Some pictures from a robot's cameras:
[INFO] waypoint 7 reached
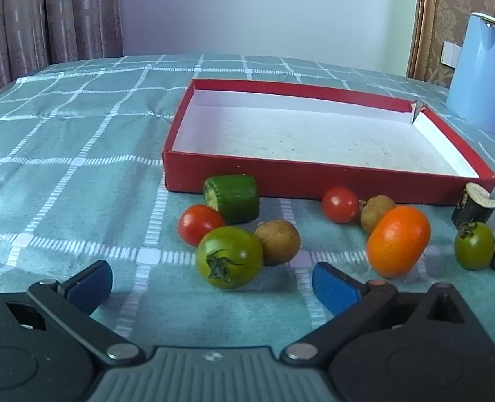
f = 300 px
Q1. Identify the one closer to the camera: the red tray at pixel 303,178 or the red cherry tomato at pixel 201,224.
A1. red cherry tomato

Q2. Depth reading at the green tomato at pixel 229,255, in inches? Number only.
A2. 6

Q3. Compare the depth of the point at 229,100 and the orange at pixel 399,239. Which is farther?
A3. point at 229,100

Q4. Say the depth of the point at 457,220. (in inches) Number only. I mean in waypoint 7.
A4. 9

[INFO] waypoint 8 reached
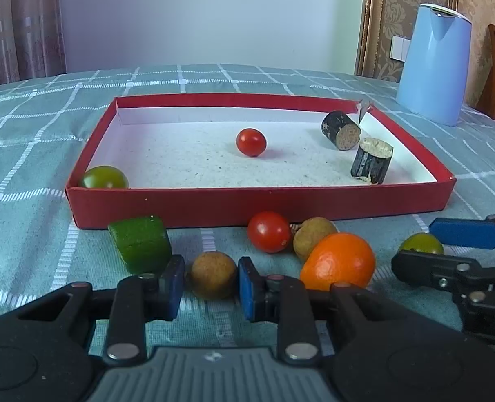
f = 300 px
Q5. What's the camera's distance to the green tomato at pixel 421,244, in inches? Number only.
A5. 7

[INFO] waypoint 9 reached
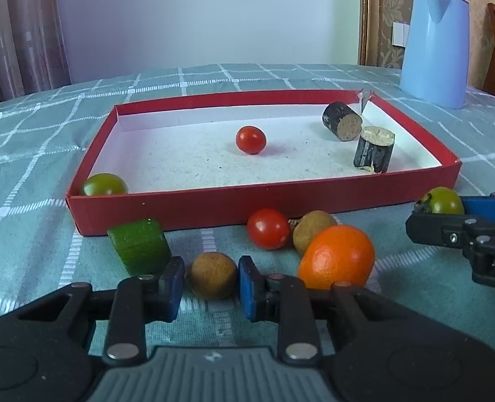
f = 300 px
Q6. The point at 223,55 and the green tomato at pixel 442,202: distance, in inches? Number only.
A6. 43

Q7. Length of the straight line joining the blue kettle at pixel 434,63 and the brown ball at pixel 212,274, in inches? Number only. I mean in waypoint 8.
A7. 23

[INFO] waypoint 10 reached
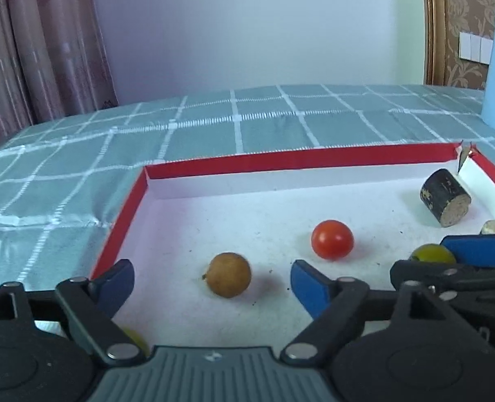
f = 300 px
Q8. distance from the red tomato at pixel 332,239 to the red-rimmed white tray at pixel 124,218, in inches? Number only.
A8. 5

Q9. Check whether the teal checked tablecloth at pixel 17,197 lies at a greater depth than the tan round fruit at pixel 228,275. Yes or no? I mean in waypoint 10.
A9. Yes

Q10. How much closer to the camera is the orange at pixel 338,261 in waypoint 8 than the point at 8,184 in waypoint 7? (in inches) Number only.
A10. 3

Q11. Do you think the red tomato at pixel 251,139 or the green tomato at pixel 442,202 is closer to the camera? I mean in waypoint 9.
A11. green tomato

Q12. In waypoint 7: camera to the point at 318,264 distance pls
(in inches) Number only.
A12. 5

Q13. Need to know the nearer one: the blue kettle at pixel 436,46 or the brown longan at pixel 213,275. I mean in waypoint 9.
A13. brown longan

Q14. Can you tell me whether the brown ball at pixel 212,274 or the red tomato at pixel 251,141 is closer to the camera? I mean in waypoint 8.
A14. brown ball

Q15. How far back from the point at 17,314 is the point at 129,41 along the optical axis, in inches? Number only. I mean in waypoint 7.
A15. 42

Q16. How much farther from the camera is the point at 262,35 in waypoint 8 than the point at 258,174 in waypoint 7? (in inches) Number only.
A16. 32

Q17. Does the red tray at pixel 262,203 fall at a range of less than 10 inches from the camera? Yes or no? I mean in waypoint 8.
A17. Yes

